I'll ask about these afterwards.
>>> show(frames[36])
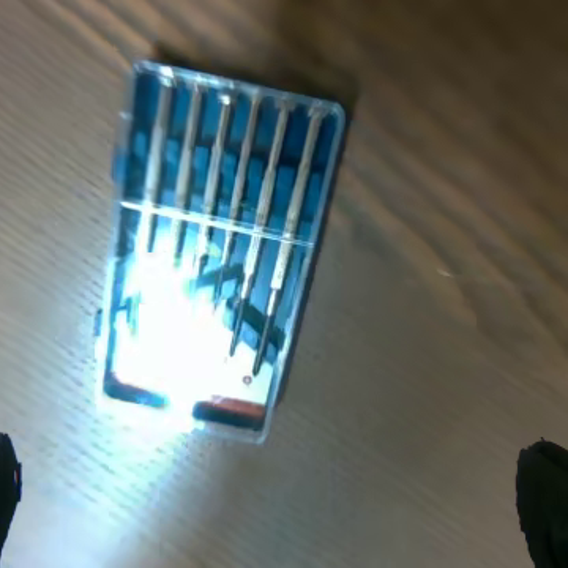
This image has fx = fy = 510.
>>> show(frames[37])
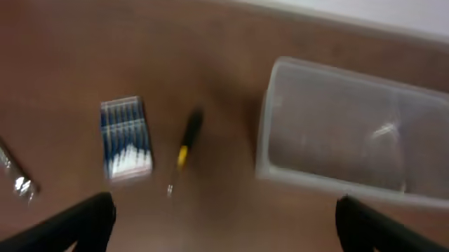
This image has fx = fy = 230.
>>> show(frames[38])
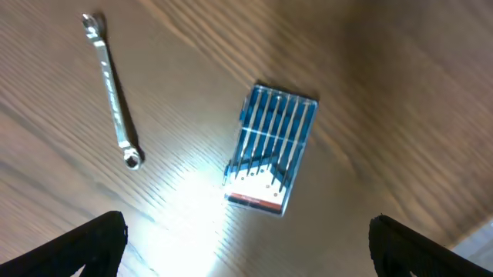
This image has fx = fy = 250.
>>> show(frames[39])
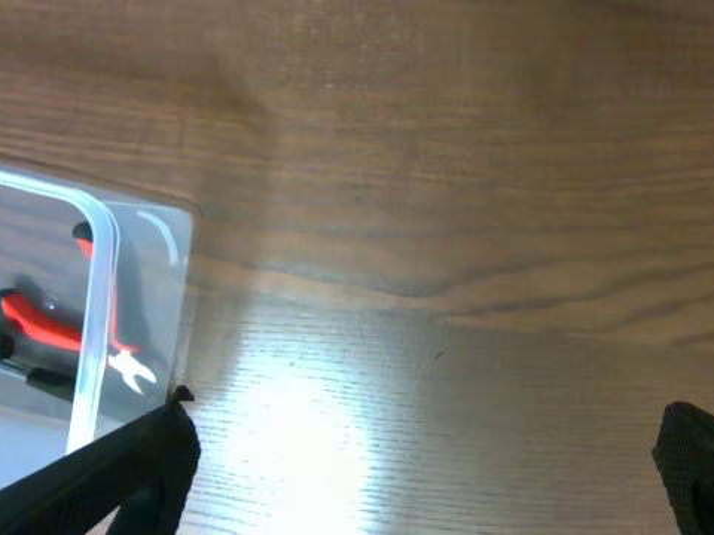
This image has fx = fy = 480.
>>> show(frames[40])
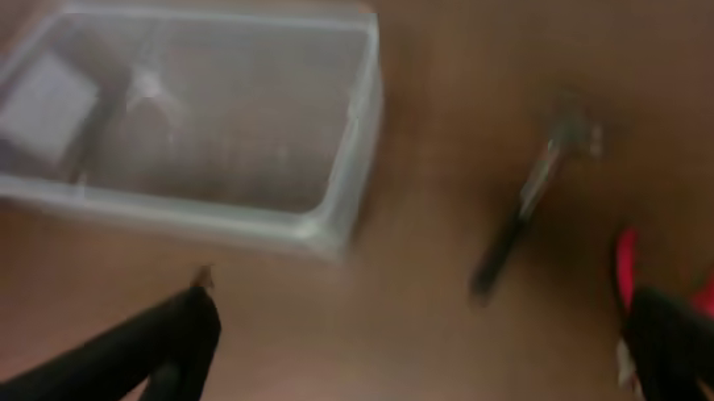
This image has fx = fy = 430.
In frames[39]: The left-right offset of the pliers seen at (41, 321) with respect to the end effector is 24cm left.
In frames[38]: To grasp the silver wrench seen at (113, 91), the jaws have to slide left.
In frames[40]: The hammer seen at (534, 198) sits 28cm from the gripper's fingertips.
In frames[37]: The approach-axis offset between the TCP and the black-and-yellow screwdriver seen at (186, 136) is 28cm.
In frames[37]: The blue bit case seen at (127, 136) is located 33cm from the end effector's fingertips.
